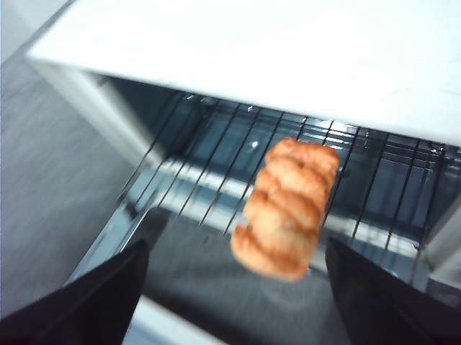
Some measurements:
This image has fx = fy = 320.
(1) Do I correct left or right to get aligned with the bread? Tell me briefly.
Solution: Right, no doubt.
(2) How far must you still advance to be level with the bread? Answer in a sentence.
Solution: I'd say 8.8 cm.
